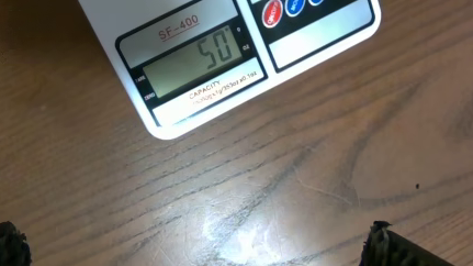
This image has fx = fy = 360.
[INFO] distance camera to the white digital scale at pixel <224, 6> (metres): 0.19
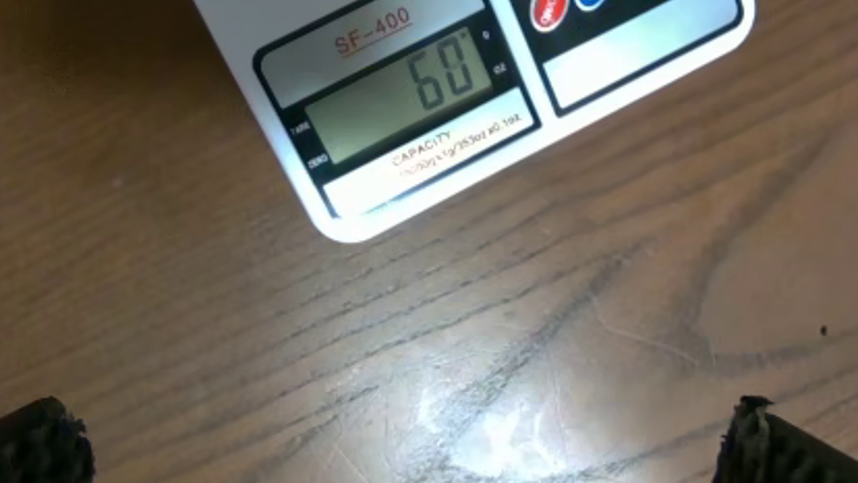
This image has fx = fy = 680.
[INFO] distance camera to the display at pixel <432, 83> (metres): 0.19
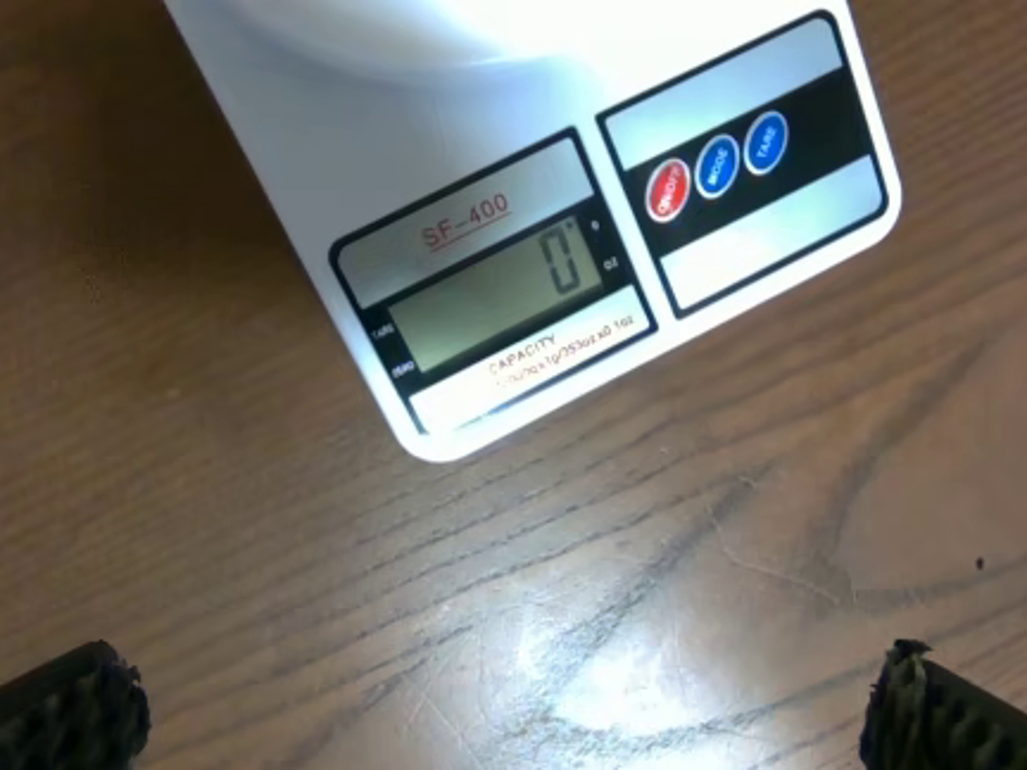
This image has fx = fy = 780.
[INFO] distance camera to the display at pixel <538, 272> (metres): 0.19
